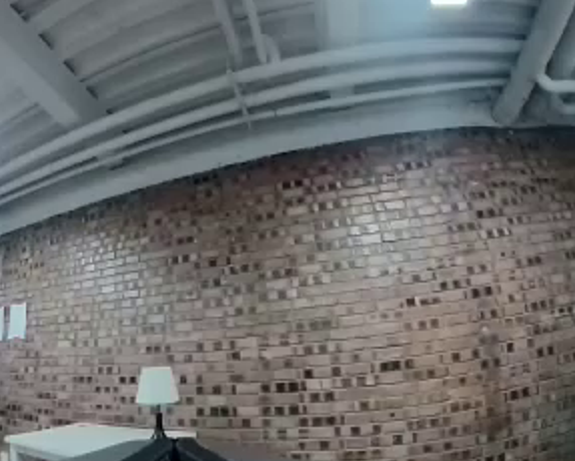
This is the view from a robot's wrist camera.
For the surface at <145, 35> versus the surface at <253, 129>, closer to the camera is the surface at <145, 35>.
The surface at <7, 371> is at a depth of 1.40 metres.
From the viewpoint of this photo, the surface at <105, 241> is 1.79 metres away.
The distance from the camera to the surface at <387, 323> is 1.54 metres.
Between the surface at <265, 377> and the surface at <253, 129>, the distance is 1.56 metres.
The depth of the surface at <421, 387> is 1.41 metres.
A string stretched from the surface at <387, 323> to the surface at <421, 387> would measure 0.36 metres.
